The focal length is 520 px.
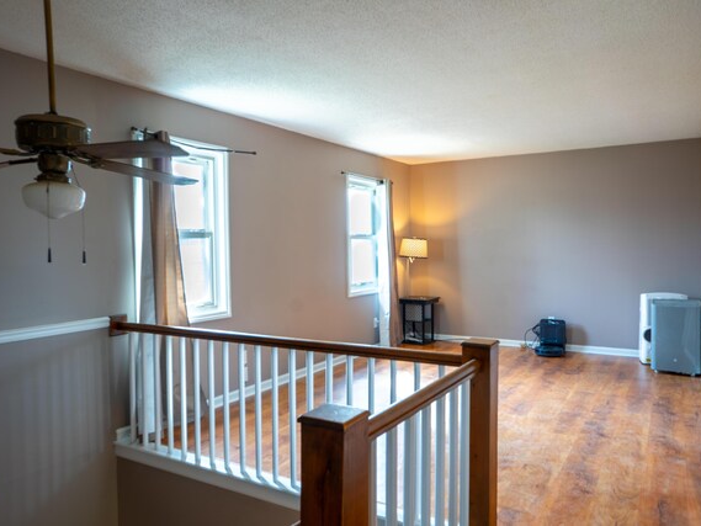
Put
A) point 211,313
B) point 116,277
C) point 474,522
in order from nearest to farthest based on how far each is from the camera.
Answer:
1. point 474,522
2. point 116,277
3. point 211,313

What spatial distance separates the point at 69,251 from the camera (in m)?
3.16

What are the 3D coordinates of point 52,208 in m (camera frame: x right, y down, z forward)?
(-0.97, -0.18, 1.72)

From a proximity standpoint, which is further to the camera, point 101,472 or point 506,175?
point 506,175

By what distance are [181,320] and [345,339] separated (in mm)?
2344

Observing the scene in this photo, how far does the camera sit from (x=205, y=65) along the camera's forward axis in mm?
3128

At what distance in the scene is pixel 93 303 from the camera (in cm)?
328

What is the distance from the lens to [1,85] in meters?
2.87

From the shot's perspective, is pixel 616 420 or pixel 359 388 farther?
pixel 359 388

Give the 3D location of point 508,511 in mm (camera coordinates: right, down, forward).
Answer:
(770, 1214, 2536)

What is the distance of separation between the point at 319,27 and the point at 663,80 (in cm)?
243

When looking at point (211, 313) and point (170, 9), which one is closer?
point (170, 9)

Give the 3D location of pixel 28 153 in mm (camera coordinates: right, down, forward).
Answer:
(-1081, -369, 1790)

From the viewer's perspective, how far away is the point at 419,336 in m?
6.76

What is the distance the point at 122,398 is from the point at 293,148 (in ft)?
8.60

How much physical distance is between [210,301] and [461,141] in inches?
120

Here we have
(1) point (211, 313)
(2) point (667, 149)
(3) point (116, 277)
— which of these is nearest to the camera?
(3) point (116, 277)

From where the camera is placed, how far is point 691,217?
17.8 ft

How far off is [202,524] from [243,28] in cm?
273

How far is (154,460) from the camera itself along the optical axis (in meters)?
3.18

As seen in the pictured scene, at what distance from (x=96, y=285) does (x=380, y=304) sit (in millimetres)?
3513

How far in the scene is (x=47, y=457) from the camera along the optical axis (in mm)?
3024

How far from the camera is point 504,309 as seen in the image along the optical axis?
651cm
